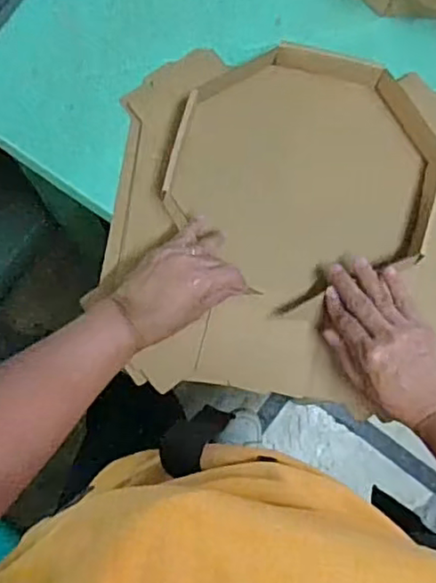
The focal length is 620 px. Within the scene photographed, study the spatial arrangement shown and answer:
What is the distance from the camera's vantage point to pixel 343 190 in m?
0.68

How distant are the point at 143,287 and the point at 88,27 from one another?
13.00 inches

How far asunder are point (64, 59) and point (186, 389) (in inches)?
30.18

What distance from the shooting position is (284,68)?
644 mm

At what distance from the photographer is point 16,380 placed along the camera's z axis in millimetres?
393

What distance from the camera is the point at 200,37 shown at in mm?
676

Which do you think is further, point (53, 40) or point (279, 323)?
point (53, 40)

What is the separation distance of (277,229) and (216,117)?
138 millimetres

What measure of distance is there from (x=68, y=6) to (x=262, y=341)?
418 mm

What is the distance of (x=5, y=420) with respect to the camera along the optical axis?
365mm

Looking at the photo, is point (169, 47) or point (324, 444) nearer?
point (169, 47)

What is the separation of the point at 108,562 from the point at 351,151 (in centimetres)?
54.1

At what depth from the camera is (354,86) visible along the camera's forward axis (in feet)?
2.11

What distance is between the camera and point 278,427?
1294 mm

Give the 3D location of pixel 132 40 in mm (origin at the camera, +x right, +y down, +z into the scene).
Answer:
(-94, -271, 667)

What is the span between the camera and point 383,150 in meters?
0.66

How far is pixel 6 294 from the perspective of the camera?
4.265ft

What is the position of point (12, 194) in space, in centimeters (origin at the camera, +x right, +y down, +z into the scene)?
(-42.3, -19.9, 125.1)

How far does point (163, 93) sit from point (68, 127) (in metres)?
0.11

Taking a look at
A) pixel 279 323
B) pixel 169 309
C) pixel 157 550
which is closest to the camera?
pixel 157 550

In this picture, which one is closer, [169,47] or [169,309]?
[169,309]

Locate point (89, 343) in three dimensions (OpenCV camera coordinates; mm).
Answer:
(-96, 39, 456)

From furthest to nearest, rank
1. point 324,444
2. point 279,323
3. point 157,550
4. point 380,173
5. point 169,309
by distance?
point 324,444 > point 380,173 > point 279,323 > point 169,309 > point 157,550
